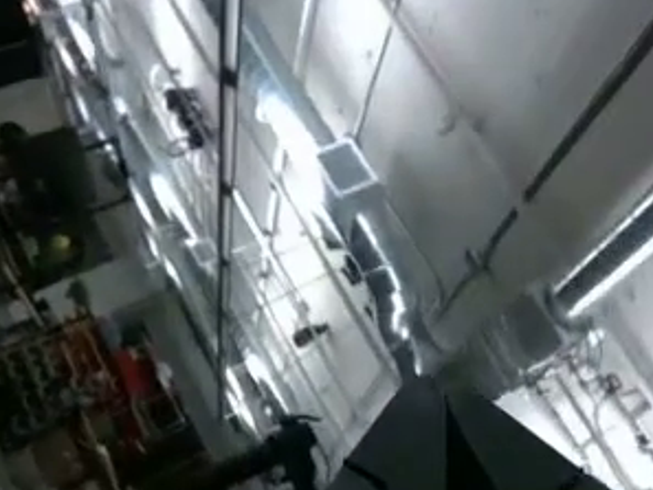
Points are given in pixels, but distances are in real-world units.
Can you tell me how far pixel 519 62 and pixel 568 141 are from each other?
29.8cm

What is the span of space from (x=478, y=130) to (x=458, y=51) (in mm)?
279

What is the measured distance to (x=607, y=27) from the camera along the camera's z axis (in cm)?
192.6

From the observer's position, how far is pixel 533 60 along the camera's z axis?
218.9cm

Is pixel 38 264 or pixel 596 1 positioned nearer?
pixel 596 1

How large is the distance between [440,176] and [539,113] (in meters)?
0.601

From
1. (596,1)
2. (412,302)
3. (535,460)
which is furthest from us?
(412,302)

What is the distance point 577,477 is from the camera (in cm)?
7.0

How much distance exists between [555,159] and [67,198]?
2620mm

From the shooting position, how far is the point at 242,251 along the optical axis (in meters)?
4.066

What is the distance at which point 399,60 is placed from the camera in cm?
274.6

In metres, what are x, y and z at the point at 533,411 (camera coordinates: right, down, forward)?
(0.831, 0.670, 2.763)

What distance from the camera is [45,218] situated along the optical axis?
3808 millimetres

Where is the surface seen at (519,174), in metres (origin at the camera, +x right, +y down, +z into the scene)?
(0.666, -0.240, 2.409)

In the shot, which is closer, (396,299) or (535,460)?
(535,460)

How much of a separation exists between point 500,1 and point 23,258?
2.665 metres

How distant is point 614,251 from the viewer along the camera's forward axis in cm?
208.9

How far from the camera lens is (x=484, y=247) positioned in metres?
2.696

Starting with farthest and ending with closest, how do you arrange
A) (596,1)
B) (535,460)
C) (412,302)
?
(412,302) > (596,1) > (535,460)

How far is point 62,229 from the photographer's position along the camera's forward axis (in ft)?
12.578

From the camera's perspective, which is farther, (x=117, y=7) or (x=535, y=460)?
(x=117, y=7)

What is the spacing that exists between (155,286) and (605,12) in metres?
2.834

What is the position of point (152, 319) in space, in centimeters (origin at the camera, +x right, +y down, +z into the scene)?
(-93.4, 41.2, 394.4)
